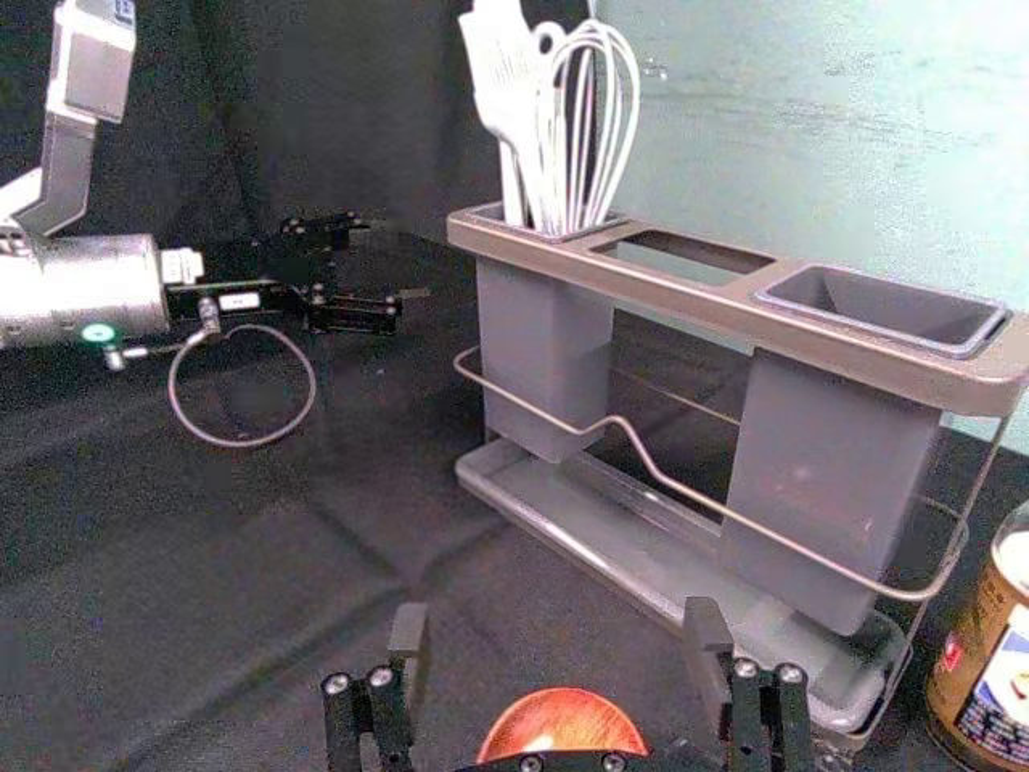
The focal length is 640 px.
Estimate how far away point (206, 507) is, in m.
0.384
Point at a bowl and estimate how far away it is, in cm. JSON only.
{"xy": [563, 724], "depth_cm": 23.2}
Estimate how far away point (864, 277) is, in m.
0.226
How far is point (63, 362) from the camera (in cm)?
54.3
